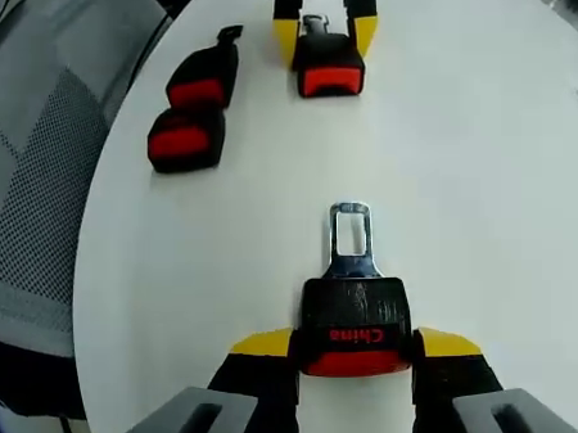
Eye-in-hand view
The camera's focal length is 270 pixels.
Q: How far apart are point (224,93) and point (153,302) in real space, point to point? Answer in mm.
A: 153
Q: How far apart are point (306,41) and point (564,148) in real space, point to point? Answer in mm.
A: 289
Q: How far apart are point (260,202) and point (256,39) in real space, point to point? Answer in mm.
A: 211
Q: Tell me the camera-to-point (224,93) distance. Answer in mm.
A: 191
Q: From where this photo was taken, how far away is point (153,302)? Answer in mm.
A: 143
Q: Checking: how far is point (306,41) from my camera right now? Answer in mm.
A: 198
